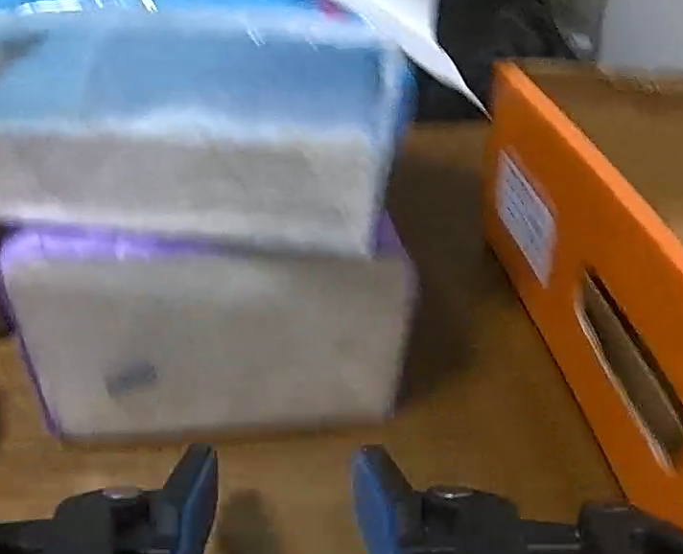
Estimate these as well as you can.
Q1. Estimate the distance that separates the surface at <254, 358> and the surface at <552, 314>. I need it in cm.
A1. 9.6 cm

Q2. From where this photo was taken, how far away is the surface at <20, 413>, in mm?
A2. The camera is 198 mm from the surface at <20, 413>.

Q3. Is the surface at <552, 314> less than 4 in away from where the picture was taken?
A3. No.

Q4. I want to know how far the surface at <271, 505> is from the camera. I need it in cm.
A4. The camera is 17.7 cm from the surface at <271, 505>.

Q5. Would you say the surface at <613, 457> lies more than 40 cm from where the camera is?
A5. No.

